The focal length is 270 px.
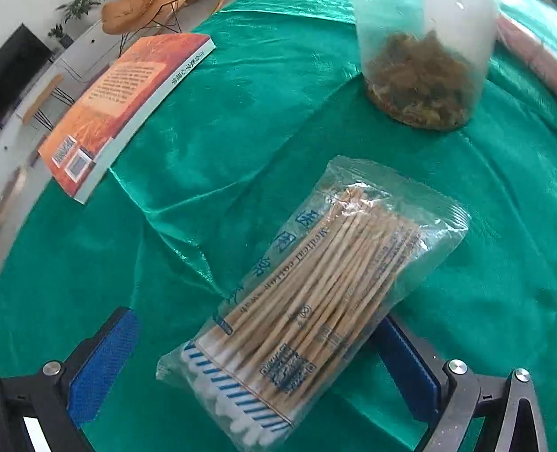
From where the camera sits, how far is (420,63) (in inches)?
4.31

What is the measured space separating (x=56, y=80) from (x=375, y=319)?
2462 millimetres

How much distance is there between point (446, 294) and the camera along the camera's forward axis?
10.6 centimetres

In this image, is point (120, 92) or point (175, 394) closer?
point (175, 394)

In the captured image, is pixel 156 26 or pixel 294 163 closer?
pixel 294 163

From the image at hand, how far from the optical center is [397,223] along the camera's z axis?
10.1cm

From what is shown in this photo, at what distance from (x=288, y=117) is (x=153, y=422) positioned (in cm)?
20.7

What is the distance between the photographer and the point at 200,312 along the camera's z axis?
135 mm

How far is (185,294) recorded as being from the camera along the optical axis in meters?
0.141

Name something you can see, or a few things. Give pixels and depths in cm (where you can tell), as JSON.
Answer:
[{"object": "clear crinkly bag", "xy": [311, 316]}, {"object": "orange book", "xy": [125, 104], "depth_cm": 20.6}]

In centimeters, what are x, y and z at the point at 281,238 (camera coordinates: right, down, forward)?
(0.1, 0.5, 11.3)

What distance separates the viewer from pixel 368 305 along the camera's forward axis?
0.299 ft

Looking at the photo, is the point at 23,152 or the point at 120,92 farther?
the point at 23,152

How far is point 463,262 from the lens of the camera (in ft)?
0.357

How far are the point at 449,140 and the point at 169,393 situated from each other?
214 mm

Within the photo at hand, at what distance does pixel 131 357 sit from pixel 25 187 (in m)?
2.298

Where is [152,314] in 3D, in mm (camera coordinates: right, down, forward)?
(-73, 52, 142)

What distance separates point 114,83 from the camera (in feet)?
0.754
